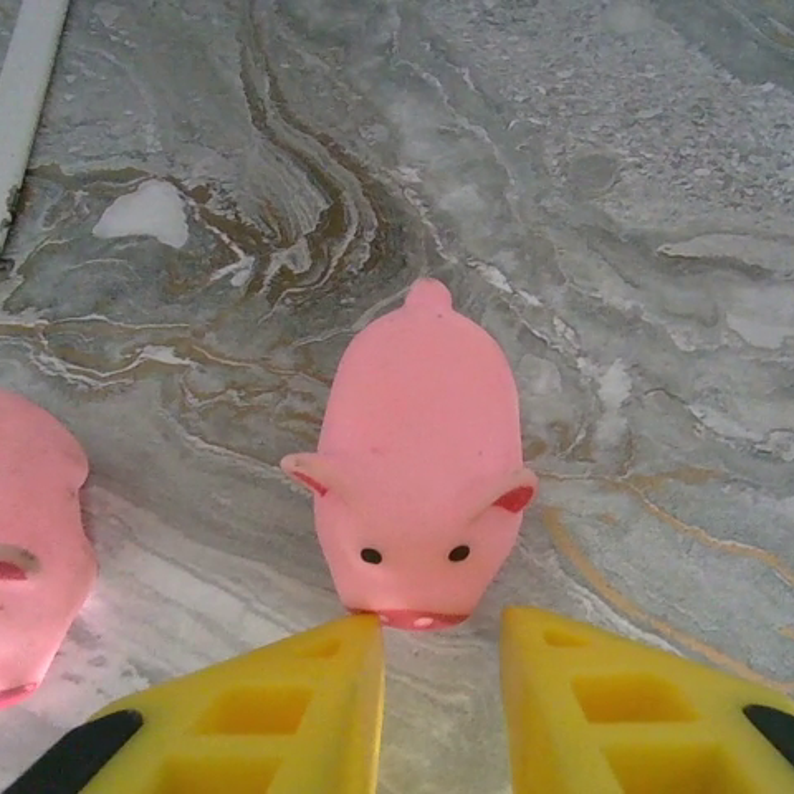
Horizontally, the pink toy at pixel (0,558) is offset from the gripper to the left.
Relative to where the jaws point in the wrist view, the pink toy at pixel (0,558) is 0.7 in up.
